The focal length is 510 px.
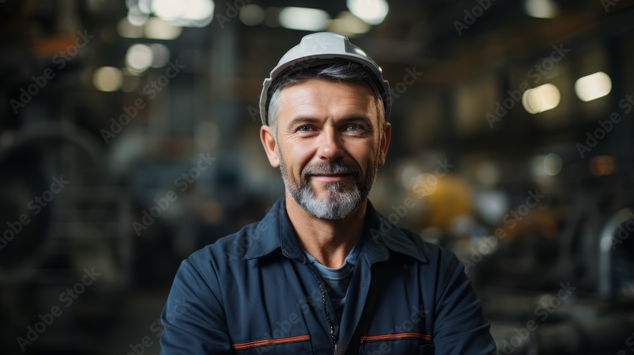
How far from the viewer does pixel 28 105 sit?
175 inches

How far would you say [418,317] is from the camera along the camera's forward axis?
144cm

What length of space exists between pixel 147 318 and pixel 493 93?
7772 millimetres

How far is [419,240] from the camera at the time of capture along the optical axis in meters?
1.60

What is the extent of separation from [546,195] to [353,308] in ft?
21.6

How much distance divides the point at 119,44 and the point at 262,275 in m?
7.51

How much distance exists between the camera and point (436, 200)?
903 centimetres

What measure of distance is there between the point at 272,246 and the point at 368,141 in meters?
0.41

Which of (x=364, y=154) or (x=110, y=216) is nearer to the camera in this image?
(x=364, y=154)

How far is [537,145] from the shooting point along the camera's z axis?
925cm

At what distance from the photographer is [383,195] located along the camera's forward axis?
9918 mm

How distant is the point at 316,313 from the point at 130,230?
189 inches

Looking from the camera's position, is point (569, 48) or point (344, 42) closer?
point (344, 42)

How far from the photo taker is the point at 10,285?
3.88 meters

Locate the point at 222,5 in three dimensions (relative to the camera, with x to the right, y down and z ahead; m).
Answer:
(-1.51, -2.75, 8.25)

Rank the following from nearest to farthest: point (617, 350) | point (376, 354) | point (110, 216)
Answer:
point (376, 354) → point (617, 350) → point (110, 216)

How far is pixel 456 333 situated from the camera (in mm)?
1406

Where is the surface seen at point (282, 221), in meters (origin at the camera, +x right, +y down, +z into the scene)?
(-0.10, 0.13, 1.54)

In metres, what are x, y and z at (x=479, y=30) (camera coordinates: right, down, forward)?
(3.18, -2.87, 9.95)

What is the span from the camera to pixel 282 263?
1.49m

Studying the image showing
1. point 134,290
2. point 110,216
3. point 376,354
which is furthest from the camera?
point 134,290

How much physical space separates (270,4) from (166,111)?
9.45 feet
